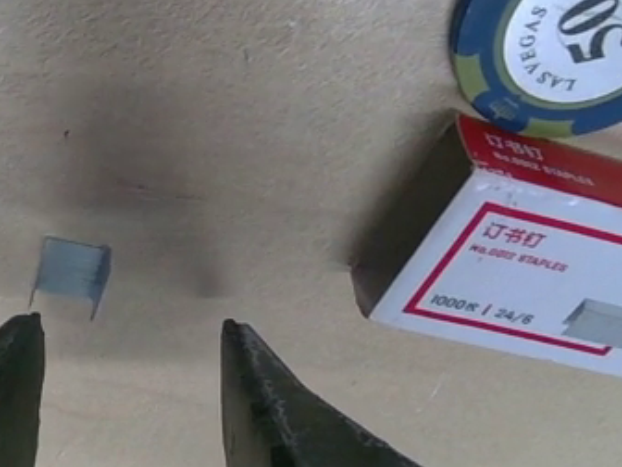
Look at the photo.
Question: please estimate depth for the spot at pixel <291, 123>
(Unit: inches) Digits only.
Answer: 5.2

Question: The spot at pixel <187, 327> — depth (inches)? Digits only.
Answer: 6.4

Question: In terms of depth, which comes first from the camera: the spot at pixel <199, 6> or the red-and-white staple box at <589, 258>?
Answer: spot at pixel <199, 6>

